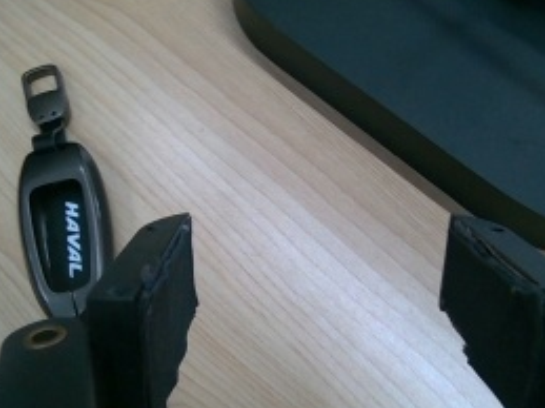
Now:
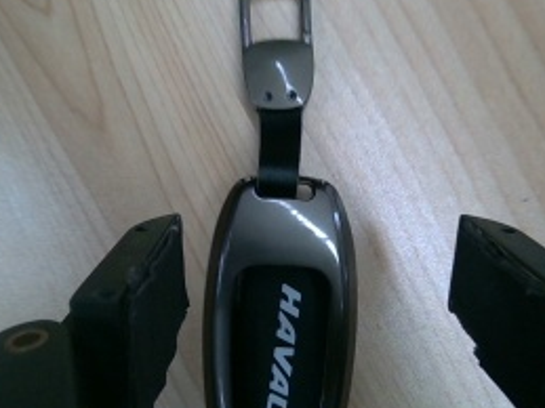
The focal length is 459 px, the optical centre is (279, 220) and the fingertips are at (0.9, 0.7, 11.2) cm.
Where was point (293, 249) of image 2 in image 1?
[59, 173]
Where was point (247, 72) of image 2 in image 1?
[28, 110]
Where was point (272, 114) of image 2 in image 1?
[45, 124]
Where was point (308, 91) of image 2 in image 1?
[62, 109]
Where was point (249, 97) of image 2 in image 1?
[35, 123]
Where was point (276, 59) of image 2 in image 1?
[43, 100]
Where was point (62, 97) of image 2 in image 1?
out of view
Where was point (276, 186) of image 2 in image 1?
[44, 149]
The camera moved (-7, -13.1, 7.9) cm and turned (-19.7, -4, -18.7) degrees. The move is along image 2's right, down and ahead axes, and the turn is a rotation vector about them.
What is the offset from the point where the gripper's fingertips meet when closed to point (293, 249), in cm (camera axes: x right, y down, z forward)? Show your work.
Match in image 1: (59, 173)
Lens distortion: small
With the camera's turn undone = (59, 173) rotated by (19.7, 4, 18.7) degrees = (128, -66)
Shift in y = -66 - 249 = -315 px
Pixels from centre = -66 - 220 = -286 px
Depth = (focal length · move down - pixels from centre · move ahead) / shift = (459 · (-13.1) - (-286) · 7.9) / (-315) = (-6012.9 - (-2259.4)) / (-315) = -3753.5 / (-315) = 11.9 cm
Right of the camera = (x - centre x) · depth / focal length = (293 - 279) · 11.9 / 459 = 0.4 cm
Down from the camera = (y - centre y) · depth / focal length = (249 - 220) · 11.9 / 459 = 0.8 cm
Offset = (right, down, depth) - fingertips = (0.4, 0.8, 11.9) - (0.9, 0.7, 11.2) = (-0.5, 0.1, 0.7) cm
Is that point where the fingertips would close? maybe
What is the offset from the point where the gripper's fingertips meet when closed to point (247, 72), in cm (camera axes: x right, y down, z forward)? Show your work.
Match in image 1: (28, 110)
Lens distortion: small
With the camera's turn undone = (28, 110) rotated by (19.7, 4, 18.7) degrees = (108, -158)
Shift in y = -158 - 72 = -230 px
Pixels from centre = -158 - 220 = -378 px
Depth = (focal length · move down - pixels from centre · move ahead) / shift = (459 · (-13.1) - (-378) · 7.9) / (-230) = (-6012.9 - (-2986.2)) / (-230) = -3026.7 / (-230) = 13.2 cm
Right of the camera = (x - centre x) · depth / focal length = (247 - 279) · 13.2 / 459 = -0.9 cm
Down from the camera = (y - centre y) · depth / focal length = (72 - 220) · 13.2 / 459 = -4.3 cm
Offset = (right, down, depth) - fingertips = (-0.9, -4.3, 13.2) - (0.9, 0.7, 11.2) = (-1.8, -5.0, 2.0) cm
Is that point where the fingertips would close? no
